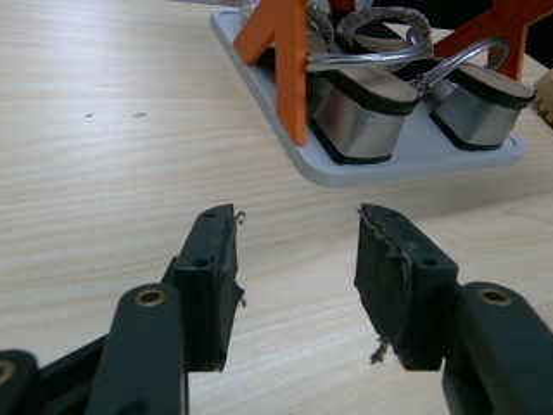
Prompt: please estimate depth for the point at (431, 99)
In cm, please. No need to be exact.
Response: 37 centimetres

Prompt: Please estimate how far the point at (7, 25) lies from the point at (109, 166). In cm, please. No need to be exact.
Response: 19 centimetres

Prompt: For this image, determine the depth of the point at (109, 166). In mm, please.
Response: 223 millimetres

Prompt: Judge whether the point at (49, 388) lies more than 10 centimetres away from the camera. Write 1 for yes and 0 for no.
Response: 0

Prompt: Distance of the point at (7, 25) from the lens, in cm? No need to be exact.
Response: 30 centimetres

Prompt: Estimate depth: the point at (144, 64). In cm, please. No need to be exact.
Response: 31 centimetres

